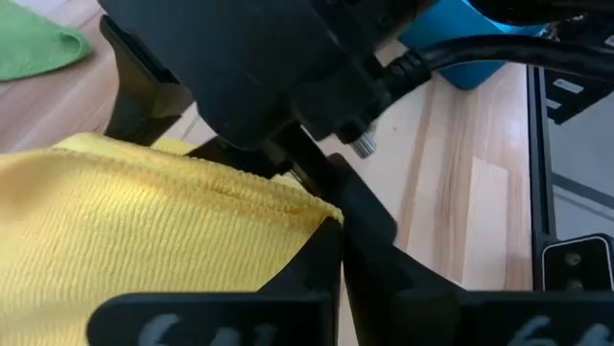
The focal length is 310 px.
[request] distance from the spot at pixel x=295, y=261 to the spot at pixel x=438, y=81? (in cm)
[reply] Straight line: 28.9 cm.
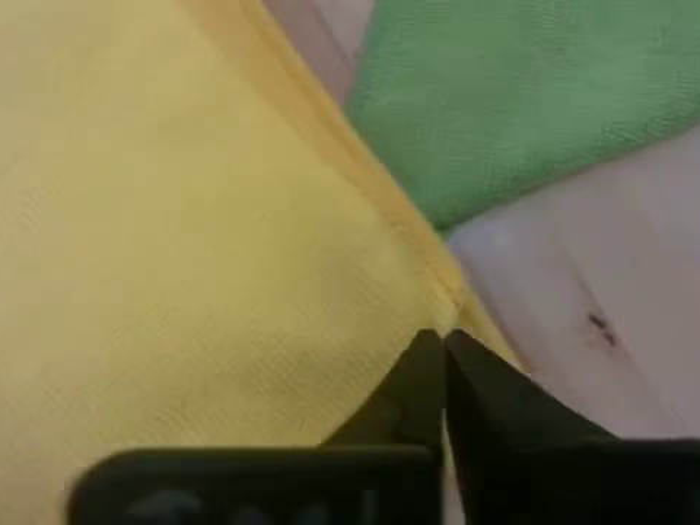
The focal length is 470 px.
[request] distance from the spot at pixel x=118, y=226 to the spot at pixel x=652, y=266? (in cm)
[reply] Straight line: 15.0 cm.
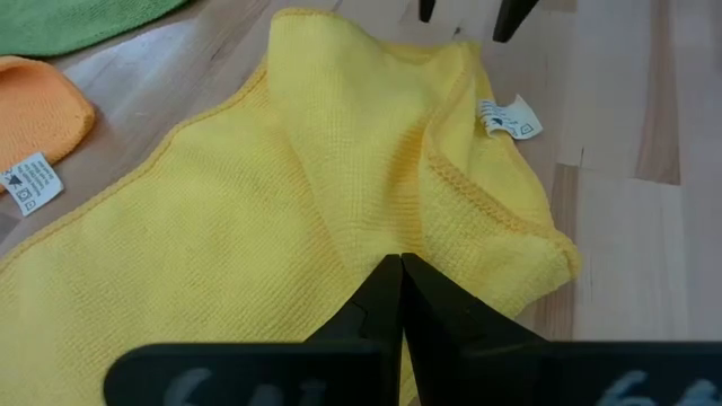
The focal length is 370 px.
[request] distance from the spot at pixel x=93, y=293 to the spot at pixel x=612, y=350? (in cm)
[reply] Straight line: 16.3 cm.
